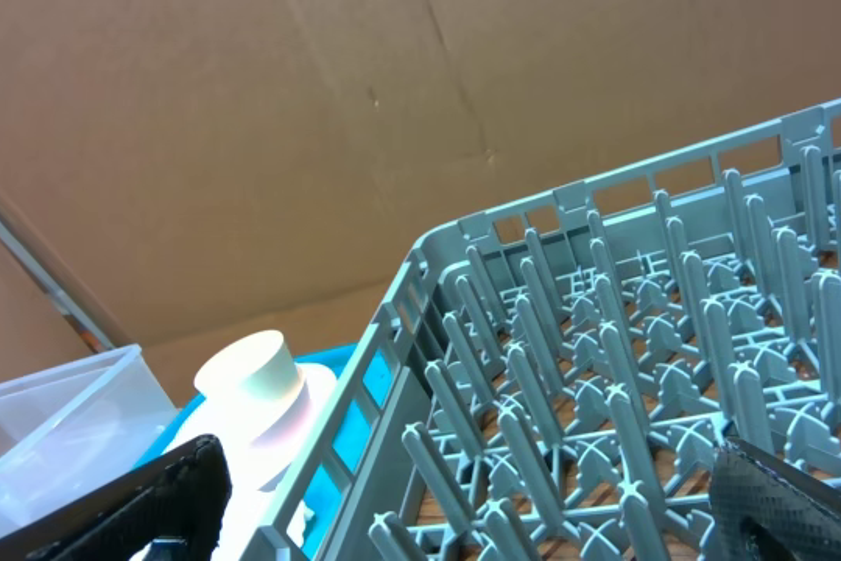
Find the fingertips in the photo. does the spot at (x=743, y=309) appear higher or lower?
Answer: Higher.
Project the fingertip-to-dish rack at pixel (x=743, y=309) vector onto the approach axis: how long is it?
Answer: Approximately 221 mm.
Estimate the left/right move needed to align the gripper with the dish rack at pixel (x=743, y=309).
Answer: 180 mm right.
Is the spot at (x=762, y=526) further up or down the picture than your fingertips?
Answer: Down.
